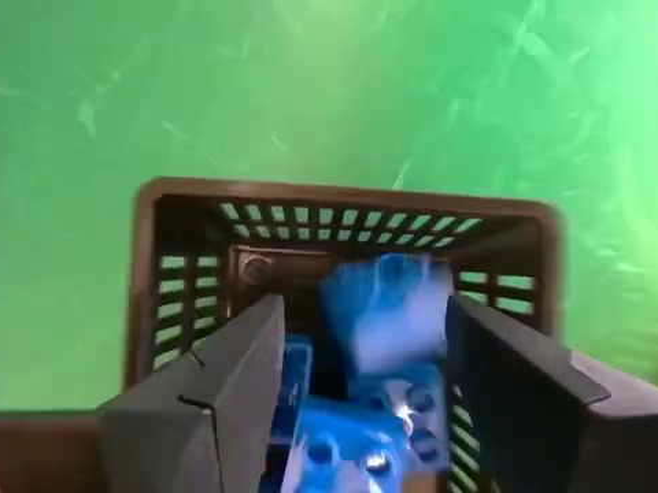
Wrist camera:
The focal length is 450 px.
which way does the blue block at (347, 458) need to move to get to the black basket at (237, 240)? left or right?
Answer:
left
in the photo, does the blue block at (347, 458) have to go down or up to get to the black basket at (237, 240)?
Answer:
up
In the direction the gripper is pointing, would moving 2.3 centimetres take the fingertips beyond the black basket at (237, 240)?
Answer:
No
